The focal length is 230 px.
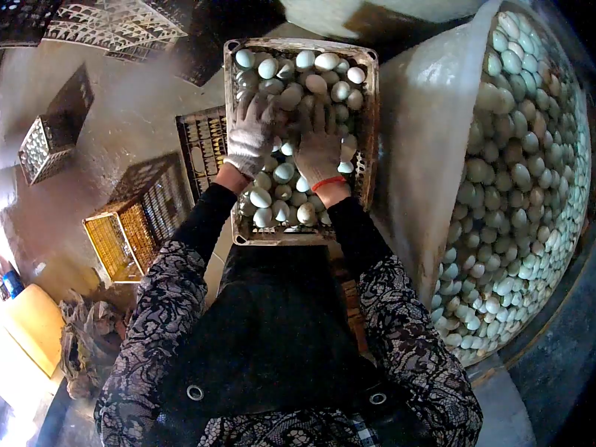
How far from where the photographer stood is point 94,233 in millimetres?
930

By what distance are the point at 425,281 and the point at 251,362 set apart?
0.377 metres

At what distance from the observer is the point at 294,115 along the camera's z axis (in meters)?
0.425

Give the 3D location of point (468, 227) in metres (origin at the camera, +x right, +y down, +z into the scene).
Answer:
(0.320, 0.005, 0.338)

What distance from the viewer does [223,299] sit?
475 mm

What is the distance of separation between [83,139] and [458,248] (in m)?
1.754

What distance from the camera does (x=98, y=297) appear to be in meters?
1.377

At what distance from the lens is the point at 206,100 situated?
2.964ft

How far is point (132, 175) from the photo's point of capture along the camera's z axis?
100.5 centimetres

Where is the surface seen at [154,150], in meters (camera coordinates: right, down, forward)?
(-0.750, -0.398, 0.990)

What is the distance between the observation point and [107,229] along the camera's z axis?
103.7 centimetres

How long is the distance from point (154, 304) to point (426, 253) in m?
0.373

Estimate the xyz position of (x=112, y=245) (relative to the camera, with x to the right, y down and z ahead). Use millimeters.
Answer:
(-1149, 133, 1068)

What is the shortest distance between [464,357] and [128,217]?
1.571 metres

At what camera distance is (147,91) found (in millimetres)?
850

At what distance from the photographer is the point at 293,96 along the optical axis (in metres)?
0.419
